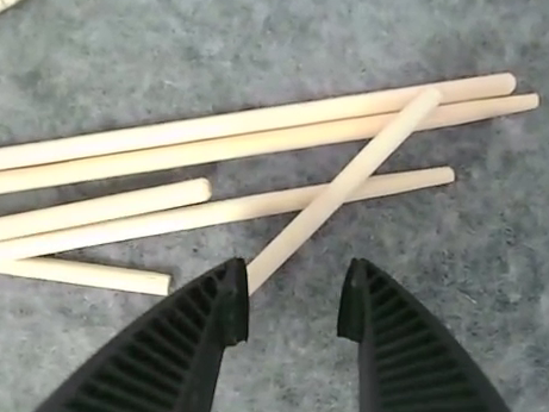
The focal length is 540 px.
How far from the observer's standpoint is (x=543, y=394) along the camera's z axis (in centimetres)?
14.4

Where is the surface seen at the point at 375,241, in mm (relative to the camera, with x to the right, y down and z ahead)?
(26, 9, 141)

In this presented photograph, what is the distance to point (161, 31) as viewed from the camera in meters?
0.138

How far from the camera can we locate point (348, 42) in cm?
13.9

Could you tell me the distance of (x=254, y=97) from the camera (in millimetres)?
139

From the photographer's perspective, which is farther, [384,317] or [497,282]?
[497,282]

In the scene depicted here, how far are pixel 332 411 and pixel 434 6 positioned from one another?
4.25 inches

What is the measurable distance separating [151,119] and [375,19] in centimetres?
6.4

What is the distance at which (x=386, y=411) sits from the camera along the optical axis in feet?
0.280

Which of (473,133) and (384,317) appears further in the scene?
(473,133)

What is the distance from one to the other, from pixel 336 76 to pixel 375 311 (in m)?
0.063

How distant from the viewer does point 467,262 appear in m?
0.142

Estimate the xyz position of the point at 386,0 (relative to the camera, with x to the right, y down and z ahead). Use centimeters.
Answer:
(2.9, -5.3, 13.9)

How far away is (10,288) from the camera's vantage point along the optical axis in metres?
0.141

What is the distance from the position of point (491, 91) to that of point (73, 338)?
0.124m

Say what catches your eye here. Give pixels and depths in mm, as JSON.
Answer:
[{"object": "slanted chopstick", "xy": [344, 185], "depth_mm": 129}]

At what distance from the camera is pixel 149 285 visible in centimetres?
13.8

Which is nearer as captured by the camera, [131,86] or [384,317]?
[384,317]
